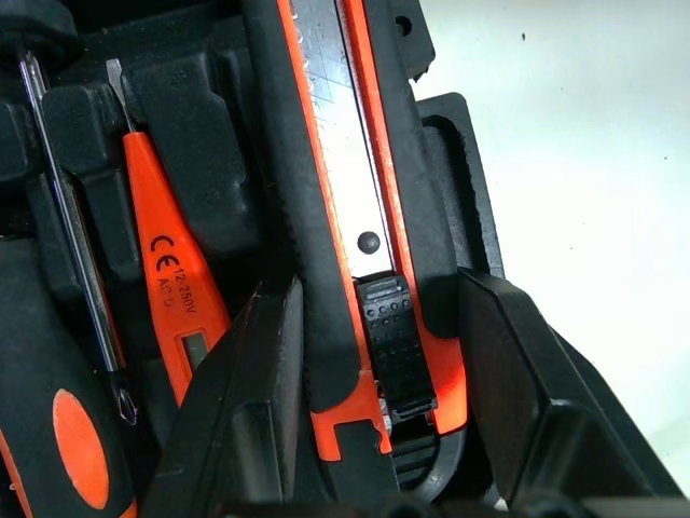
distance the slim orange tester screwdriver @ (x=163, y=281) and the orange-black utility knife @ (x=350, y=183)
In centimeters, please. Answer: 4.8 cm
What's the camera depth reading for the orange-black utility knife @ (x=350, y=183), in centimeters? Answer: 9.2 cm
Q: distance between the point at (x=298, y=233) and the point at (x=108, y=473), in centimeters? Answer: 7.1 cm
Work out how far the point at (x=309, y=278) is from the point at (x=357, y=186). In centimeters, please. Answer: 2.3 cm
Please tell me the depth of the slim orange tester screwdriver @ (x=163, y=281) as seen from the camera. In centimeters, please. Answer: 9.8 cm
Depth to the point at (x=357, y=186), please. In centimeters, please. Answer: 9.2 cm
